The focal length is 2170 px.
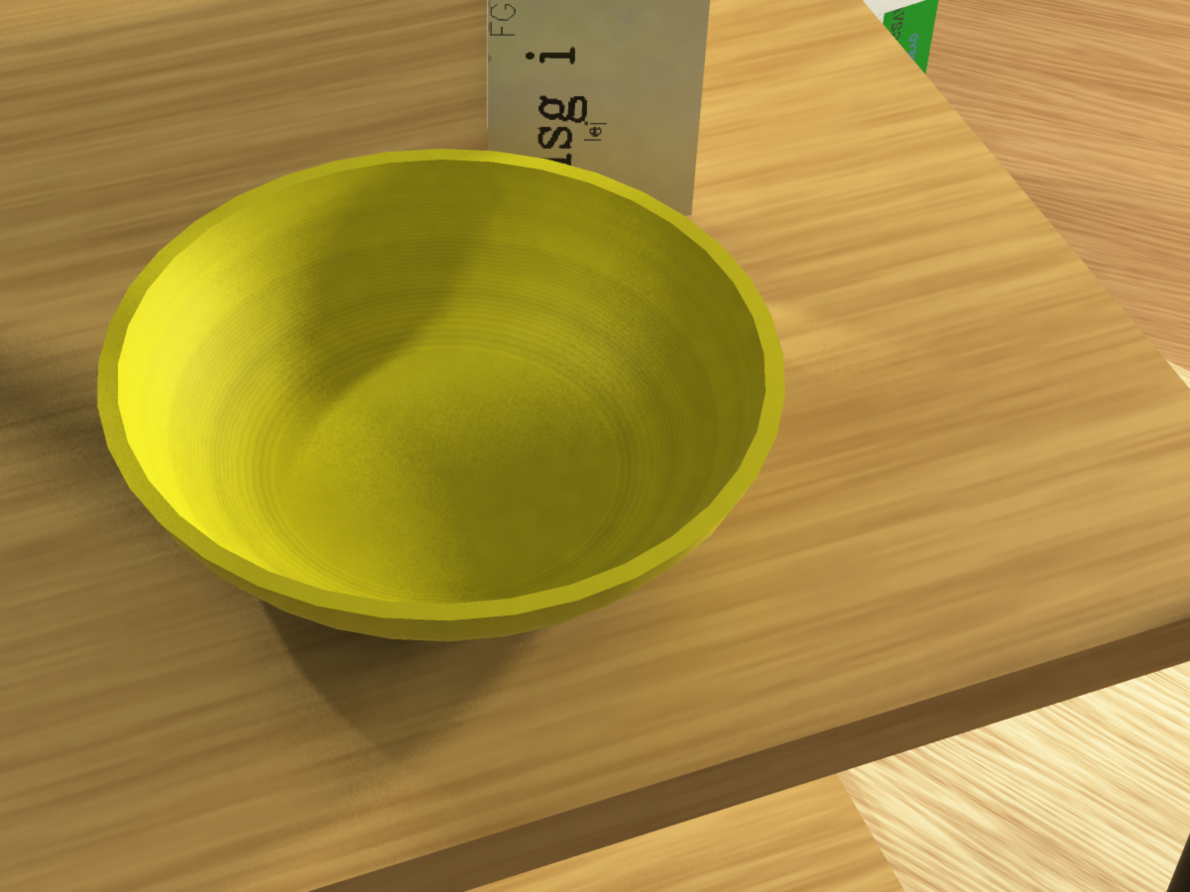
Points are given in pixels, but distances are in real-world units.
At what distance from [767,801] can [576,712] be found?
262 mm

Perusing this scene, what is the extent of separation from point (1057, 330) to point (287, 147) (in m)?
0.147

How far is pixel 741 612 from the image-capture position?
0.335 meters

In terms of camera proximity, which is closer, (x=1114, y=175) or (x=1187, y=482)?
(x=1187, y=482)

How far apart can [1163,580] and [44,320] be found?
19.3 cm

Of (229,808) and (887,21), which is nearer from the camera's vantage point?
(229,808)

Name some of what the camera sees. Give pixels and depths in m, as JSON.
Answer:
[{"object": "bowl", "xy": [441, 391], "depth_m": 0.361}]

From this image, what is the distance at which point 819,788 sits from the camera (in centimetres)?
57.5

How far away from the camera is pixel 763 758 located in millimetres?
318

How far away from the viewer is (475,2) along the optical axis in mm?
448

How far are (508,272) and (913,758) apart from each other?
27.5 cm

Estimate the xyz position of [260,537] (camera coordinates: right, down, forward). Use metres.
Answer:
(-0.051, 0.014, 0.333)

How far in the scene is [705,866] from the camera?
1.827 feet

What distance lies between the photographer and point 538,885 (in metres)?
0.551

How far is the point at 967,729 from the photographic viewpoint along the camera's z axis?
335mm

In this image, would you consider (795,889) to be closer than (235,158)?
No

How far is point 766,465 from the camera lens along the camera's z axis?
35.7 centimetres

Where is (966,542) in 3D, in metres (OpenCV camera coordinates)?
(0.059, 0.015, 0.347)
